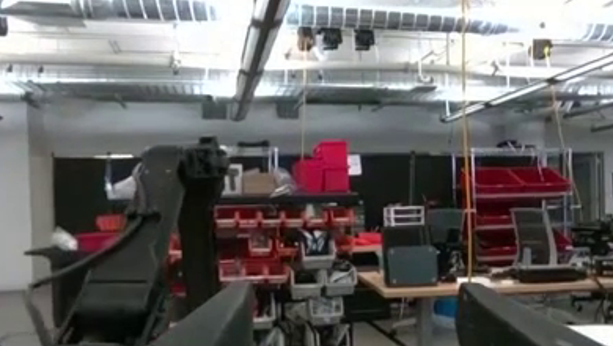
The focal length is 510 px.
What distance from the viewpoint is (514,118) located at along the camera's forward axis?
544.8 cm

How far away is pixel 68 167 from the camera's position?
4.59 metres

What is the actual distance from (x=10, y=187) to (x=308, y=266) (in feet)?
13.70

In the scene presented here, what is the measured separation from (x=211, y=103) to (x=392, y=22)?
6.894 feet

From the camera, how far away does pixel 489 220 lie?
15.708 feet

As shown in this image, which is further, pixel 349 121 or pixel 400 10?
pixel 349 121

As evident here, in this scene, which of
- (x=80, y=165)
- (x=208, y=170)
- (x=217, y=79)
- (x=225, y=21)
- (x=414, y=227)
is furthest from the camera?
(x=217, y=79)

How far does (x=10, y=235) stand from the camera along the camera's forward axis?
16.719 feet

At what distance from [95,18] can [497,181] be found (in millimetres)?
3845

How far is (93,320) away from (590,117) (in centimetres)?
600.2

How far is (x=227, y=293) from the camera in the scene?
95 millimetres

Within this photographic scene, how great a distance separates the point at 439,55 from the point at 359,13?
1381 mm

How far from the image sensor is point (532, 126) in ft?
17.83

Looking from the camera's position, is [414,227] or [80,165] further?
[80,165]

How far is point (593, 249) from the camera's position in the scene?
10.119 ft

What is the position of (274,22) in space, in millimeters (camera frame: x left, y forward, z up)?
(224, 3647, 1040)

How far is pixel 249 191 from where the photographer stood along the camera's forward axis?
2.43 m

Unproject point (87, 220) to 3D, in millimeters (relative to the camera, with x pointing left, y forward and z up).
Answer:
(1885, 4347, -417)

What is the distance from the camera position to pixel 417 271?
2.45m

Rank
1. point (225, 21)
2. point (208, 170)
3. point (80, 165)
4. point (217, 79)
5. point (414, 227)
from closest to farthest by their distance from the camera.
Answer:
point (208, 170) → point (414, 227) → point (225, 21) → point (80, 165) → point (217, 79)

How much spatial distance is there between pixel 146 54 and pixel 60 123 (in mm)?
1297

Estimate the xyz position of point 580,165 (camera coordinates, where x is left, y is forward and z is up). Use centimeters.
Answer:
(-291.4, 535.9, 7.0)

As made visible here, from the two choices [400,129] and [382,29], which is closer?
[382,29]
